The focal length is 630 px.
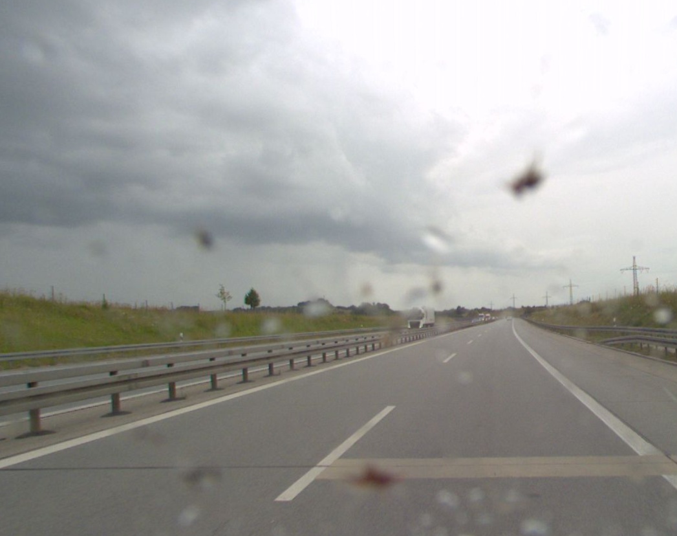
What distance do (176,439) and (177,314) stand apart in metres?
47.2

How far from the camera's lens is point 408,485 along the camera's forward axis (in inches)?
228

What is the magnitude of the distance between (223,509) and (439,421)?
4627 mm

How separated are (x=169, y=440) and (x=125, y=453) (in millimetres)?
912

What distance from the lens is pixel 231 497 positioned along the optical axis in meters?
5.74

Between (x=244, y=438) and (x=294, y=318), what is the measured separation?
6978 cm

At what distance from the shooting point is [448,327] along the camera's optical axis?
76.7m

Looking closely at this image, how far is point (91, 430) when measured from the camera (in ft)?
33.5

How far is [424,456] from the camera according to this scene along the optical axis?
6799mm

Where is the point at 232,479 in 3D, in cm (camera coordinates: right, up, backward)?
(-96, -204, -638)

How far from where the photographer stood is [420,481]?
575cm

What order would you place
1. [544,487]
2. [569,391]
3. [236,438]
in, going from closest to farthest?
1. [544,487]
2. [236,438]
3. [569,391]

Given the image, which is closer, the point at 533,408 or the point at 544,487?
the point at 544,487

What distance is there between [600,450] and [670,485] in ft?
5.09

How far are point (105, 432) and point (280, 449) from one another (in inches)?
128

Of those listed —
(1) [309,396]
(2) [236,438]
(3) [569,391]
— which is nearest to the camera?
(2) [236,438]

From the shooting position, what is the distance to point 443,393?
506 inches

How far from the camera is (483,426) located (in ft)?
28.2

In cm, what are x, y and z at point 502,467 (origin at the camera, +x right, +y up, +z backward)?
(169, -202, -612)

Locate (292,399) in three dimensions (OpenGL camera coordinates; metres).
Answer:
(-0.77, -2.56, -12.65)

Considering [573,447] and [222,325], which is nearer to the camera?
[573,447]

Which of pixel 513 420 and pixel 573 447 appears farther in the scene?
pixel 513 420

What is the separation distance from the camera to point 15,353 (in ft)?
110
